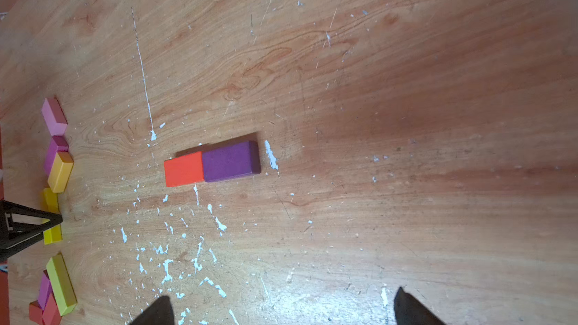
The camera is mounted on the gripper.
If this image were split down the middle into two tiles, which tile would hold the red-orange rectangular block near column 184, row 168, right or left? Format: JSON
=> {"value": "left"}
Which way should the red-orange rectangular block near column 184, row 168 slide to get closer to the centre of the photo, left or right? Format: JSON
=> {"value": "right"}
